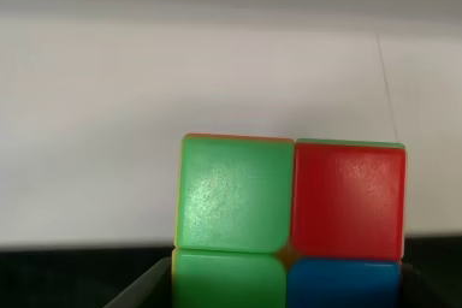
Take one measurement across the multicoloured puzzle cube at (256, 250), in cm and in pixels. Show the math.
True size ≈ 4.8 cm
Edges: (176, 247), (401, 256)
Size in pixels = √((401 - 176)² + (256 - 247)²) = 225 px
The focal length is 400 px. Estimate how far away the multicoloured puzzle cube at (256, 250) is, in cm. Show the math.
Distance from the camera = focal length · true size / size in pixels = 400 · 4.8 / 225 = 8.5 cm
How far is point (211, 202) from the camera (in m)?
0.085
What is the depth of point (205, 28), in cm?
26.2
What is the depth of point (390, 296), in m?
0.083
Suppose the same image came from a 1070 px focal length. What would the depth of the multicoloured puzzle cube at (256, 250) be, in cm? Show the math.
Distance from the camera = focal length · true size / size in pixels = 1070 · 4.8 / 225 = 22.8 cm
